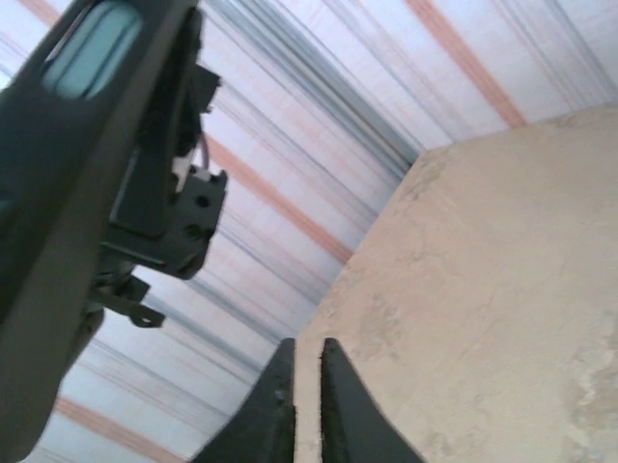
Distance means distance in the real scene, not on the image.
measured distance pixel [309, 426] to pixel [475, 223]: 365 millimeters.
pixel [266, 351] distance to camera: 777 millimeters.
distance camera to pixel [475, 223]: 524 millimeters.
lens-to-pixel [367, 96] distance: 771 millimeters.
